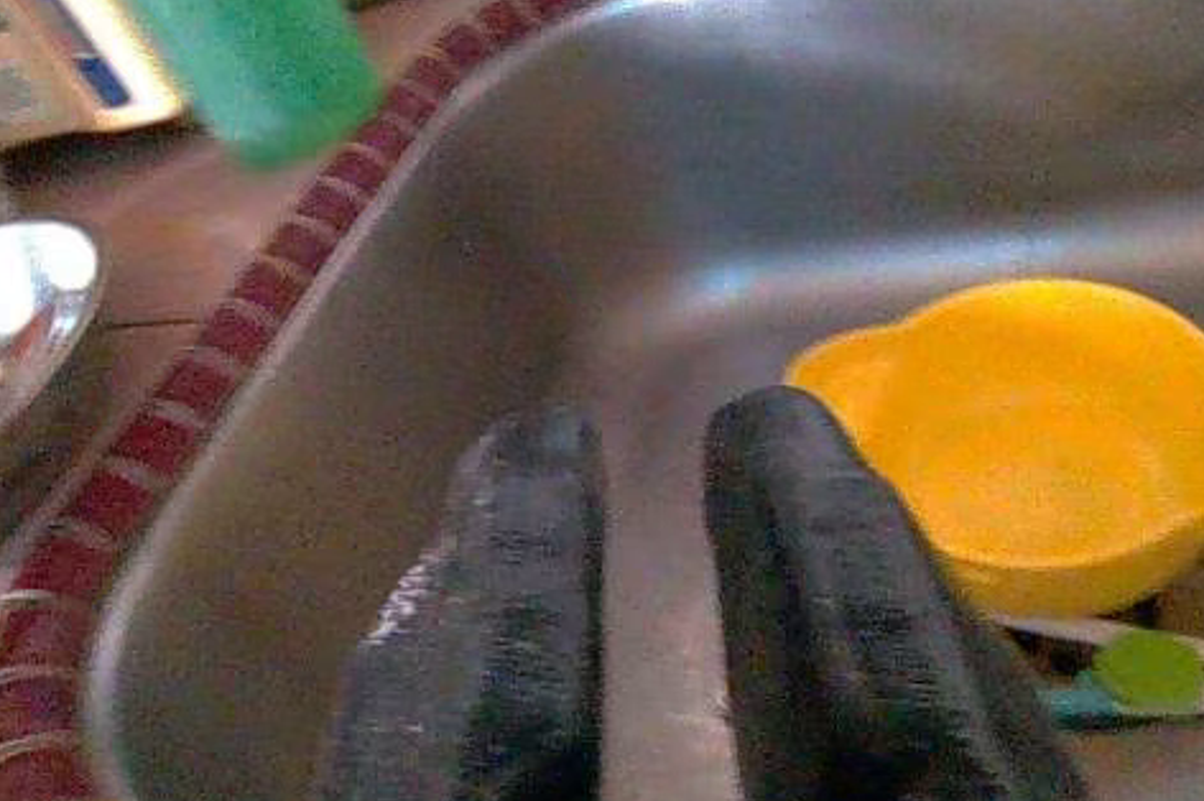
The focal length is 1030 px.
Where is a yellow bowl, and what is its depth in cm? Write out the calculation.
Pixel: (1072, 437)
Endpoints: (1005, 282), (1154, 595)
Size in pixels = sqrt((1154 - 1005)^2 + (595 - 282)^2) = 347 px
True size ≈ 10.0 cm
Depth = focal length * true size / size in pixels = 1030 * 10.0 / 347 = 29.7 cm
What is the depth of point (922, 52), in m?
0.338
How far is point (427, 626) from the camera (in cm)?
6.5
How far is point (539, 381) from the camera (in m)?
0.395
